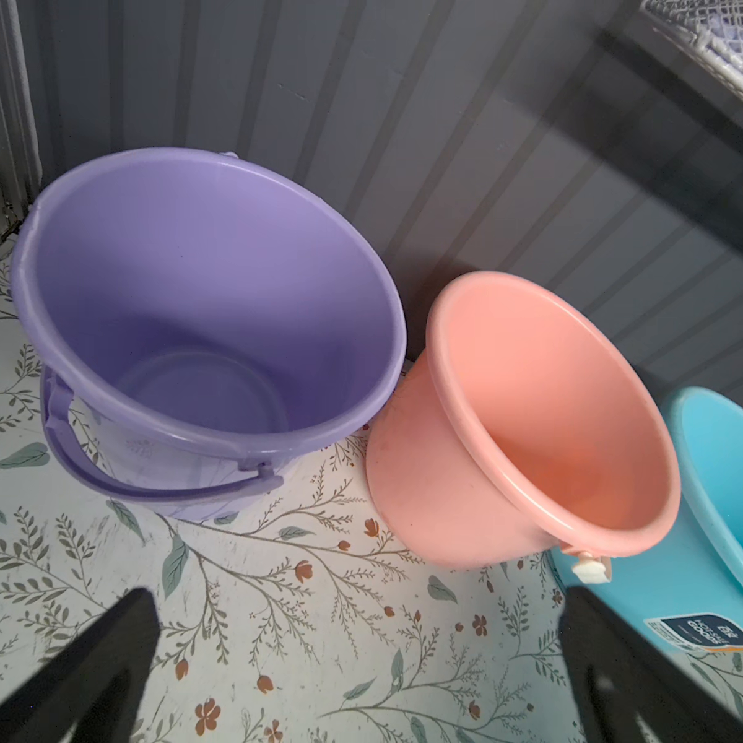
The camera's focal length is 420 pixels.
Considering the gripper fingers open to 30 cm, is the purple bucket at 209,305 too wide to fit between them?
No.
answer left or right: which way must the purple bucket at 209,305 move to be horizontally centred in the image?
Right.
